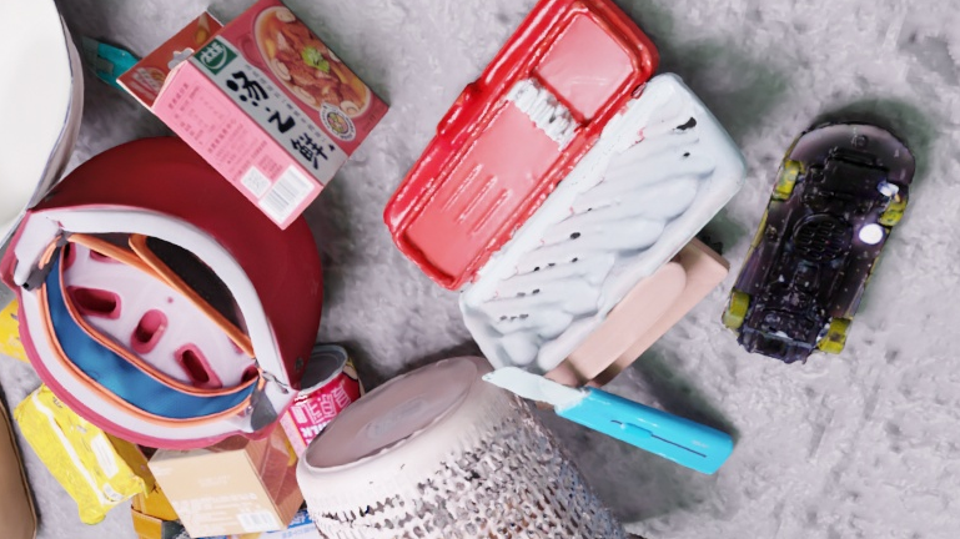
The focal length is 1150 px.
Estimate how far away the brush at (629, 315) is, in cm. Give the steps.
Edge pixels: (568, 385), (715, 250)
True span across the view ≈ 12.3 cm
Apparent span = √((715 - 568)² + (385 - 250)²) = 200 px
Depth = focal length · true span / apparent span = 1150 · 12.3 / 200 = 70.7 cm
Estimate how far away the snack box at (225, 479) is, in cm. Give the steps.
Edge pixels: (161, 491), (297, 458)
True span across the view ≈ 10.7 cm
Apparent span = √((297 - 161)² + (491 - 458)²) = 140 px
Depth = focal length · true span / apparent span = 1150 · 10.7 / 140 = 87.9 cm
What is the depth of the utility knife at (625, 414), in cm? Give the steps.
Edge pixels: (487, 373), (727, 457)
True span across the view ≈ 16.0 cm
Apparent span = √((727 - 487)² + (457 - 373)²) = 254 px
Depth = focal length · true span / apparent span = 1150 · 16.0 / 254 = 72.4 cm
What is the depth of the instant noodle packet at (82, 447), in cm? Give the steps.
Edge pixels: (40, 387), (122, 503)
True span across the view ≈ 12.0 cm
Apparent span = √((122 - 40)² + (503 - 387)²) = 142 px
Depth = focal length · true span / apparent span = 1150 · 12.0 / 142 = 97.2 cm
